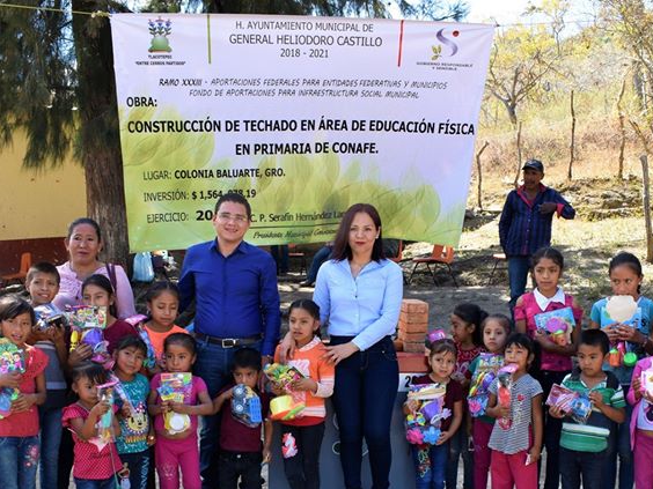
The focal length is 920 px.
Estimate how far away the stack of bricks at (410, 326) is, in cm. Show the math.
Edge pixels: (416, 299), (409, 352)
Real span ≈ 35.3 cm
Span in the image = sqrt((416 - 409)^2 + (352 - 299)^2) = 53 px
Depth = focal length * real span / span in the image = 920 * 35.3 / 53 = 612.8 cm
